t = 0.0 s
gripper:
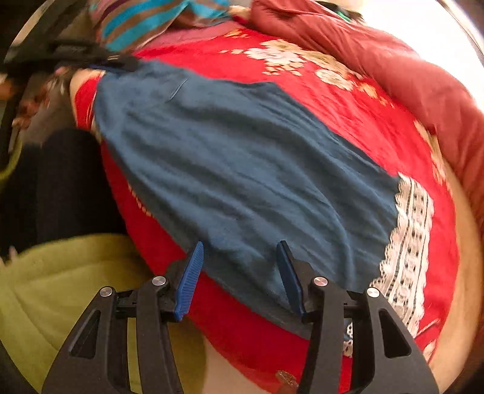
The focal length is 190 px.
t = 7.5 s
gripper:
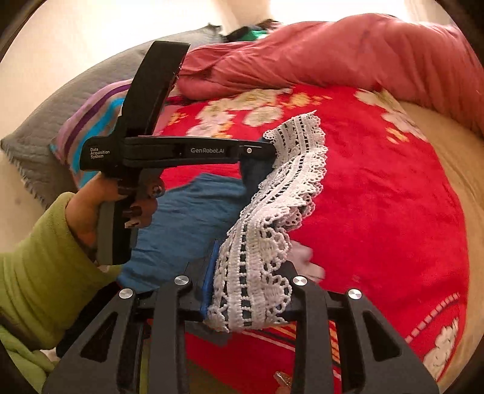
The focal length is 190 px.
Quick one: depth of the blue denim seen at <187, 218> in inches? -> It's 10.8 inches away.
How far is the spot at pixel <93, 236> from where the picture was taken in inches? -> 5.7 inches or so.
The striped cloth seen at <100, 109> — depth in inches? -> 22.2 inches or so.
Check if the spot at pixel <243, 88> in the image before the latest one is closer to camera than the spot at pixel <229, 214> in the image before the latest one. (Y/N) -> N
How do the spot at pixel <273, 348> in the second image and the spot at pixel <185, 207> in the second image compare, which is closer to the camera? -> The spot at pixel <273, 348> in the second image, it seems.
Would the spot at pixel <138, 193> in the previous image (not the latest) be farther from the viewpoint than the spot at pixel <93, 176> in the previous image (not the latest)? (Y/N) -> N
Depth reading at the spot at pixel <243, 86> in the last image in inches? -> 25.8 inches, roughly.
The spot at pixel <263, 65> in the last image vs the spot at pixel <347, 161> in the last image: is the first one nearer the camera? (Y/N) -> N
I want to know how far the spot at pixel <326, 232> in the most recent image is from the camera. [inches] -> Depth: 7.6 inches.
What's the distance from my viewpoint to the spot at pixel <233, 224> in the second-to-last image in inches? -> That's 5.3 inches.
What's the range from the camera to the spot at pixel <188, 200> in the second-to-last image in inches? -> 5.7 inches from the camera.
